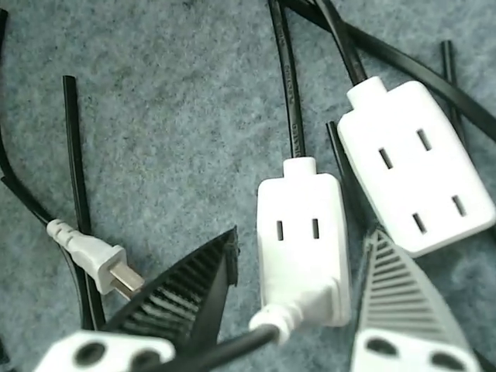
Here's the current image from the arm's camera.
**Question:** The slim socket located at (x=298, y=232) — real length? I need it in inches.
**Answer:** 2.2 inches

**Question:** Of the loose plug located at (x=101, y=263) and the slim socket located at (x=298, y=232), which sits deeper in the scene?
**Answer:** The loose plug

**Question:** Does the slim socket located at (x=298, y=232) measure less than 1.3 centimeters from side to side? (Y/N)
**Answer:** N

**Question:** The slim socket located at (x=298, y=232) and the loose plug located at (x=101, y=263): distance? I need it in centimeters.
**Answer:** 7.9 centimeters

